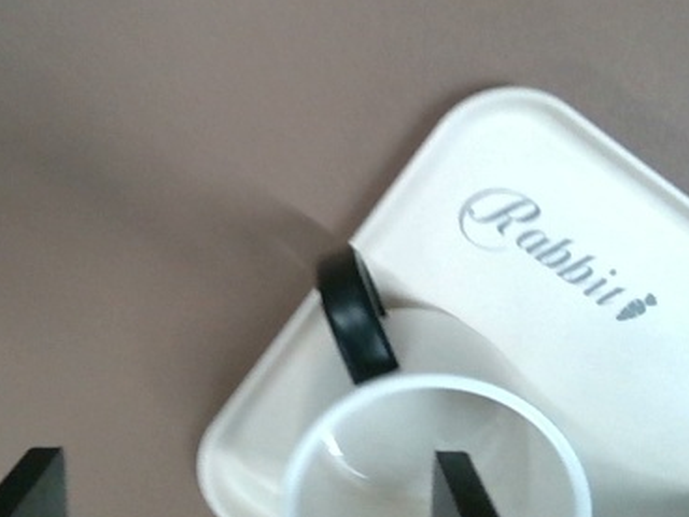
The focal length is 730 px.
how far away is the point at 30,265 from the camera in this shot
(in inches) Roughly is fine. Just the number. 12
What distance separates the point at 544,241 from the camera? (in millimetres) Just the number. 294
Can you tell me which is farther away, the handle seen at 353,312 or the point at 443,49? point at 443,49
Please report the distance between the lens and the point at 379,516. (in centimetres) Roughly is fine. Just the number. 30
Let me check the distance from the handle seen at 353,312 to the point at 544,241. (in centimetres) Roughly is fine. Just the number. 10
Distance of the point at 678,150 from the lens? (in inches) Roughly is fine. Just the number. 11
